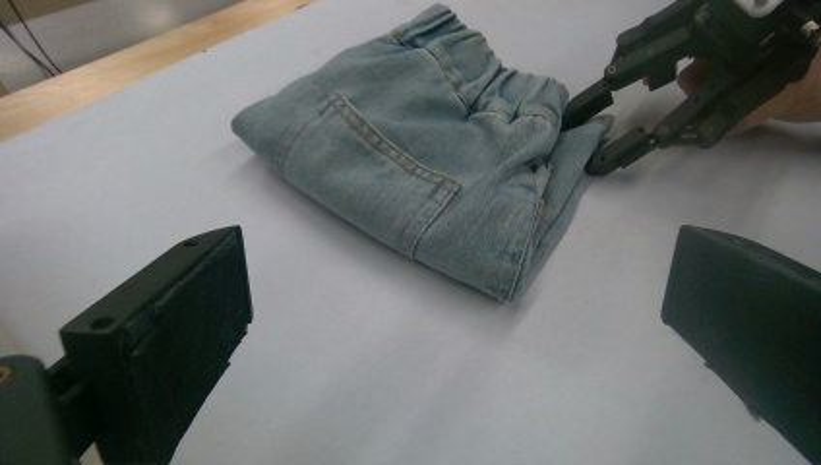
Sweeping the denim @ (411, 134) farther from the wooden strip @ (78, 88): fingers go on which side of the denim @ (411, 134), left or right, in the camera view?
Left

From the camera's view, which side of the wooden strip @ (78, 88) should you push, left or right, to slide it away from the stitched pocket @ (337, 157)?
Right

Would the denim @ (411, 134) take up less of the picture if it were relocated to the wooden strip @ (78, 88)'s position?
Yes

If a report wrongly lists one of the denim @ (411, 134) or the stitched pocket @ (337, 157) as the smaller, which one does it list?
The denim

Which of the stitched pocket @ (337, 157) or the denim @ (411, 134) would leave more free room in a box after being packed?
The stitched pocket

